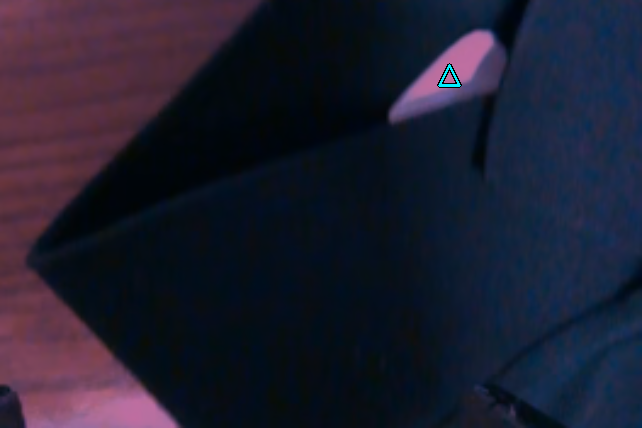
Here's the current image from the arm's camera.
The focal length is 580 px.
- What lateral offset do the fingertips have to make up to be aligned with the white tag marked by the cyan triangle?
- 46 millimeters right.
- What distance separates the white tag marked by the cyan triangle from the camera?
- ~127 millimeters.
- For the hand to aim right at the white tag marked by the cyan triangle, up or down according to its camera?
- Up.
